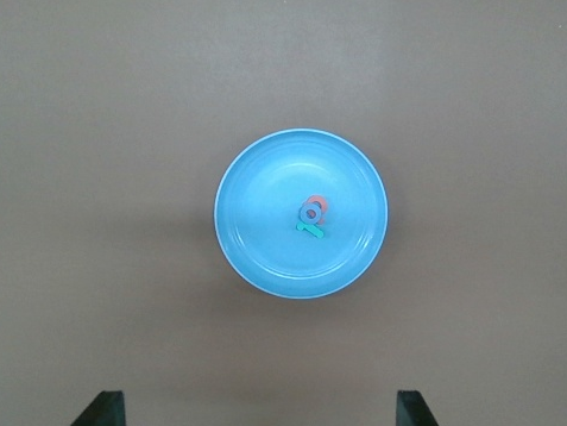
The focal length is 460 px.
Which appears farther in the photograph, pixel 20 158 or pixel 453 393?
pixel 453 393

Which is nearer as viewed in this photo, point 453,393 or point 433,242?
point 433,242

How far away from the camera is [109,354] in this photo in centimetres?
58.3

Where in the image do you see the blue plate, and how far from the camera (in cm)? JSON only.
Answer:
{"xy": [265, 190], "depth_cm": 54.1}

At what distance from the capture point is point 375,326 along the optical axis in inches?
22.78

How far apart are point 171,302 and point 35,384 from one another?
21.5cm

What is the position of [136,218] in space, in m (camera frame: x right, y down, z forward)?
(-0.175, 0.007, 0.550)

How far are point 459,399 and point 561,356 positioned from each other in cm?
14.4

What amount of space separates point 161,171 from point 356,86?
0.245m

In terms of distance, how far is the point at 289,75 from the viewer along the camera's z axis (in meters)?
0.521

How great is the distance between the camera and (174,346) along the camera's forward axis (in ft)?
1.908

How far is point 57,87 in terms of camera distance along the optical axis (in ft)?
1.713

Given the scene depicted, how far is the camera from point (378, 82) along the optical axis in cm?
52.4

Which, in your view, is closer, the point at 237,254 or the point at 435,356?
the point at 237,254

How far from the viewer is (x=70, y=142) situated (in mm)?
533

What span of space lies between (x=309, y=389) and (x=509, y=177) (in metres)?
0.364

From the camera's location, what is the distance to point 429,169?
0.542 metres

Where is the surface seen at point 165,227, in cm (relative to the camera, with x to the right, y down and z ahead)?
(-14.0, 1.8, 55.3)
